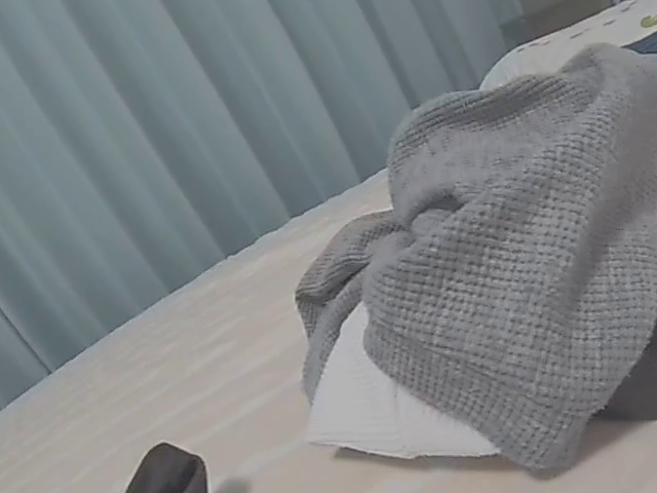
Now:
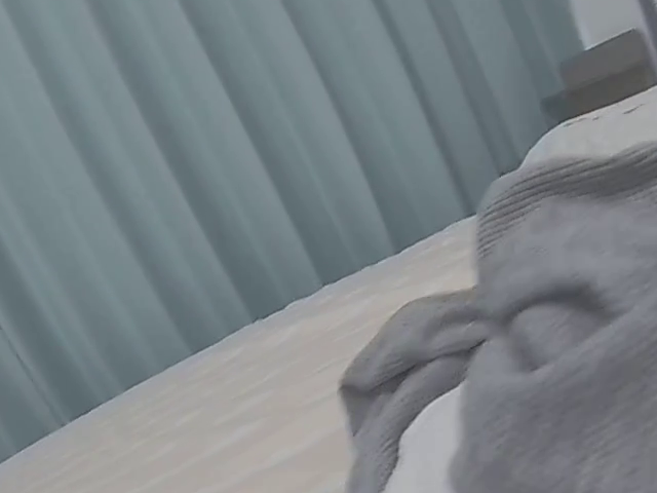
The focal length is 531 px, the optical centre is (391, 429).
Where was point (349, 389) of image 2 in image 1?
[303, 297]
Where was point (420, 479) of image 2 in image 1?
[348, 347]
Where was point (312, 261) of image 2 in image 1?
[282, 200]
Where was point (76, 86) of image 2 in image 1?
[35, 45]
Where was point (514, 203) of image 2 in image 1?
[418, 133]
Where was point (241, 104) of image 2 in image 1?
[201, 48]
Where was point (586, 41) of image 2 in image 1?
out of view
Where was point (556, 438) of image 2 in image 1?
[422, 295]
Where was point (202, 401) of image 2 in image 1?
[183, 333]
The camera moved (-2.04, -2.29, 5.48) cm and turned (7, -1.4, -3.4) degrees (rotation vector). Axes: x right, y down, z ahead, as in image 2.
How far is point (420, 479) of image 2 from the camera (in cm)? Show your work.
In image 1: (348, 347)
Lens distortion: small
Corrected for the turn = (348, 347) rotated by (-7, 1.4, 3.4) degrees = (364, 411)
Shift in y = 411 − 479 = -68 px
Pixels from centre = 411 − 429 = -18 px
Depth = (focal length × move down − pixels from centre × move ahead) / shift = (531 × (-2.29) − (-18) × 5.48) / (-68) = (-1215.99 − (-98.64)) / (-68) = -1117.35 / (-68) = 16.4 cm
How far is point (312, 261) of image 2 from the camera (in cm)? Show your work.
In image 1: (282, 200)
Lens distortion: too large to triangulate
Depth by eye ≈ 128.5 cm
